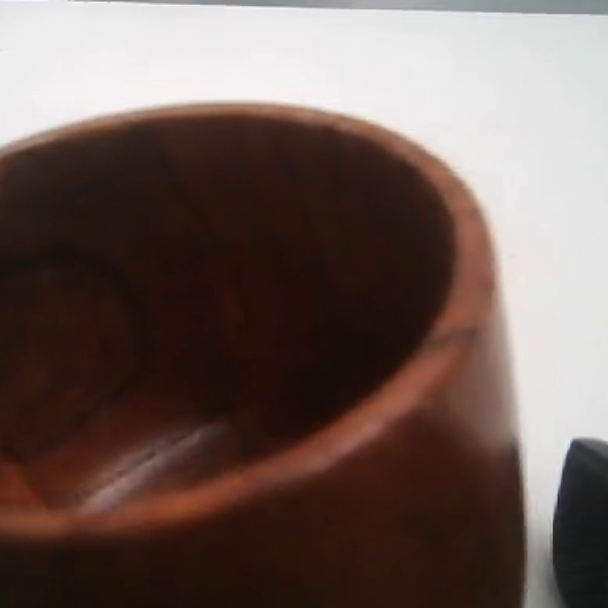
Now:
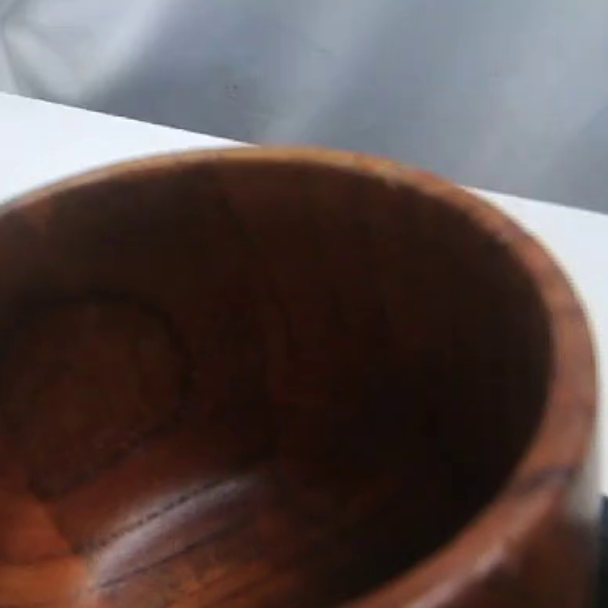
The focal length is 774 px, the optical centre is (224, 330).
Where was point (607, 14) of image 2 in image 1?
out of view
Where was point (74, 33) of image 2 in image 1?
out of view
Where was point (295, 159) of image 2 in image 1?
moved
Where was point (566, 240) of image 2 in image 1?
[394, 33]
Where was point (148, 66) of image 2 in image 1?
out of view
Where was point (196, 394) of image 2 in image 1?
moved
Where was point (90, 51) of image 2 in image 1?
out of view
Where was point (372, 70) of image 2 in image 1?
out of view
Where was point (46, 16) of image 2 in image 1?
out of view
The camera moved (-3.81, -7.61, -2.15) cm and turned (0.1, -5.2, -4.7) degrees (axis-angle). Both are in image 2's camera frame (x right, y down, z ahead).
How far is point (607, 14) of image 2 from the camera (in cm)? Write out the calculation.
Match in image 1: out of view, so can't triangulate
Estimated depth ≈ 48.8 cm
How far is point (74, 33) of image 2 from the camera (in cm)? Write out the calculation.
Match in image 1: out of view, so can't triangulate
Estimated depth ≈ 75.0 cm
